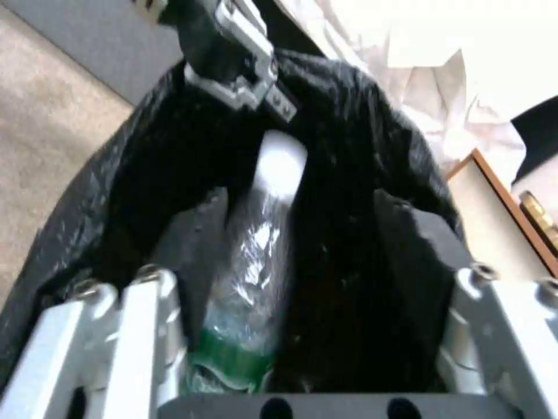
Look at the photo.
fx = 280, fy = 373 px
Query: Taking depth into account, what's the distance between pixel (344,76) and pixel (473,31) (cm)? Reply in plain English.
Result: Measured point to point, pixel (344,76) and pixel (473,31) are 40.6 centimeters apart.
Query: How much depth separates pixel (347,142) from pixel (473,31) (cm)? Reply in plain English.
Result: From the viewpoint, pixel (473,31) is farther than pixel (347,142) by approximately 24.5 centimeters.
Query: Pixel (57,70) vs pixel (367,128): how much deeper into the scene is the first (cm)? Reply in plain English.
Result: How much farther pixel (57,70) is than pixel (367,128) from the camera: 33.8 centimeters.
